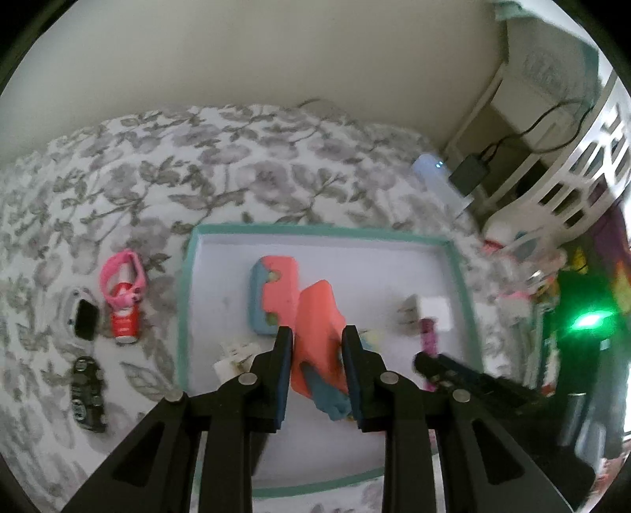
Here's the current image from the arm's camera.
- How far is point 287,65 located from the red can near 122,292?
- Roughly 17.3 inches.
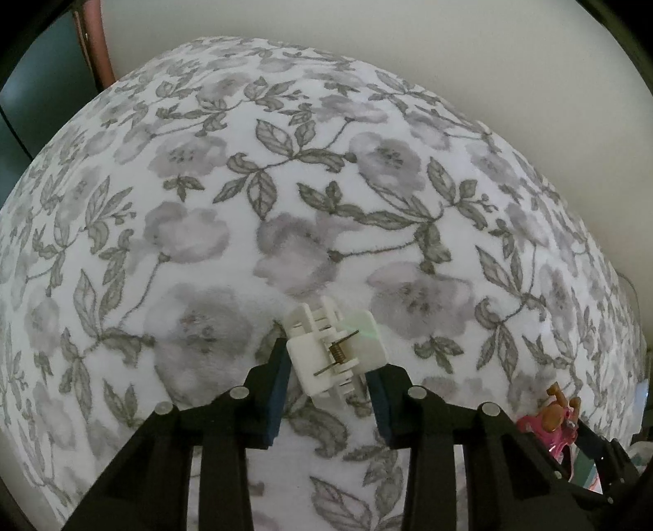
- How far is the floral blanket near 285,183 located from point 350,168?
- Roughly 2.1 inches.
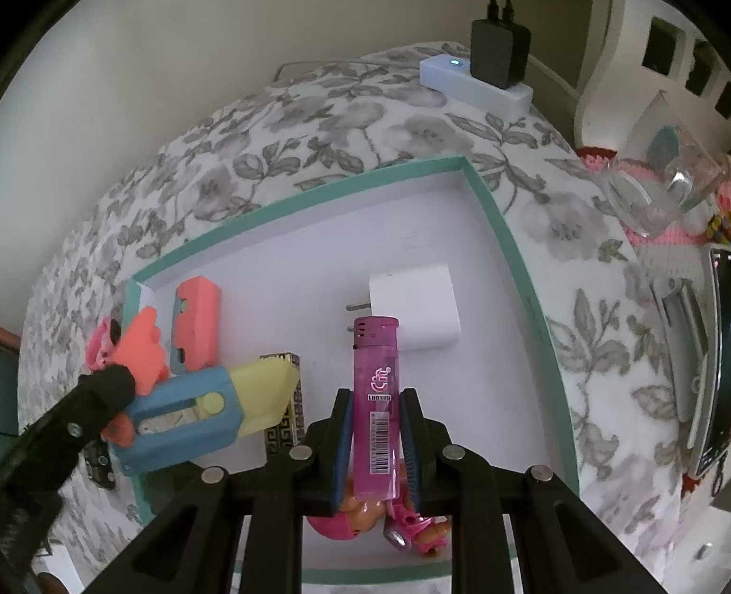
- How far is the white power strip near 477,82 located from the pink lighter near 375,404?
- Roughly 11.2 inches.
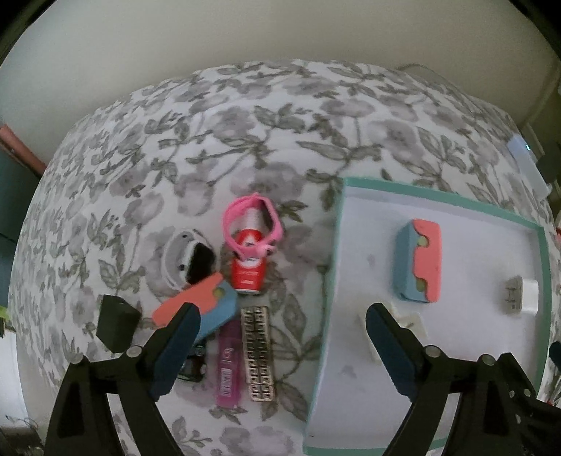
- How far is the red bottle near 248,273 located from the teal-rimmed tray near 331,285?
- Roughly 2.6 inches.
